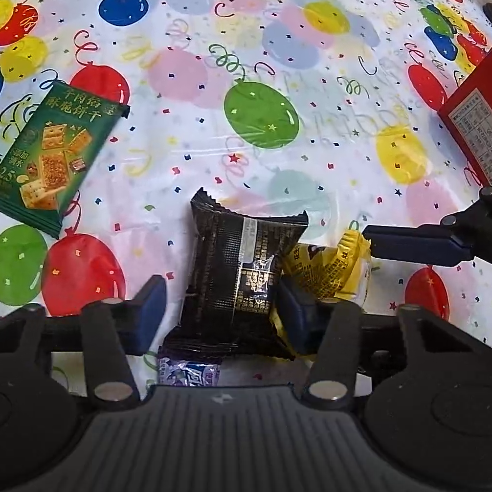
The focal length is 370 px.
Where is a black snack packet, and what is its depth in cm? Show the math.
Position in the image: (239, 276)
Edges: (222, 356), (249, 216)
Size in the image = √((249 − 222)² + (356 − 216)²) = 143 px
Actual size ≈ 6.2 cm
Distance from the camera = focal length × actual size ÷ size in the image = 370 × 6.2 ÷ 143 = 16.0 cm
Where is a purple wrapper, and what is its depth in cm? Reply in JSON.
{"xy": [188, 373], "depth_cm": 14.9}
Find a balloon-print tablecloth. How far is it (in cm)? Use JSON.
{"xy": [274, 32], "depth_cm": 26.0}
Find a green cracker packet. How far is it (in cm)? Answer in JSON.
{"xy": [56, 159], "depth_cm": 17.5}
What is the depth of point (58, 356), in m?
0.14
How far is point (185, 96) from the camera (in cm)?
21.8
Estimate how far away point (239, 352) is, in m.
0.15
